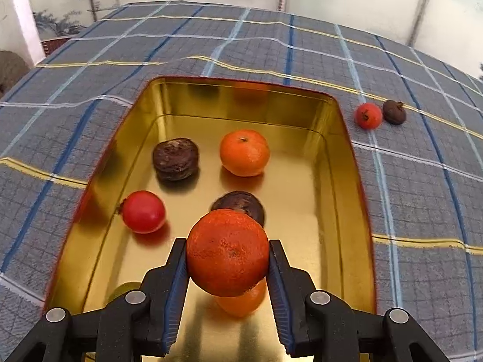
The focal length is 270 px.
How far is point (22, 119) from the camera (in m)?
0.28
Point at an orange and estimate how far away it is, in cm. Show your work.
Position in the image: (245, 153)
Opposite edges: (219, 153), (269, 153)
Span in pixels = 269 - 219 = 50 px
Actual span ~ 4.0 cm
Depth = focal length * actual span / span in pixels = 270 * 4.0 / 50 = 21.6 cm
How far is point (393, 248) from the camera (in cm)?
18.7
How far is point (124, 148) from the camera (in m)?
0.21
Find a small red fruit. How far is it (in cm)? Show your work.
Position in the image: (143, 212)
Opposite edges: (131, 193), (155, 230)
Span in pixels = sqrt((155 - 131)**2 + (230 - 193)**2) = 44 px
Actual span ~ 3.0 cm
Depth = focal length * actual span / span in pixels = 270 * 3.0 / 44 = 18.4 cm
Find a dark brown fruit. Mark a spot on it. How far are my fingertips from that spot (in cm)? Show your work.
Where the fingertips would meet: at (225, 246), depth ~ 13.1 cm
Dark brown fruit: at (175, 157), depth ~ 21.1 cm
Ahead = object depth - fingertip depth = 21.1 - 13.1 = 8.0 cm
Right of the fingertips ~ -4.0 cm
Down from the fingertips ~ -5.0 cm
Straight-line distance = sqrt(ahead**2 + right**2 + down**2) = sqrt(8.0**2 + (-4.0)**2 + (-5.0)**2) = 10.2 cm
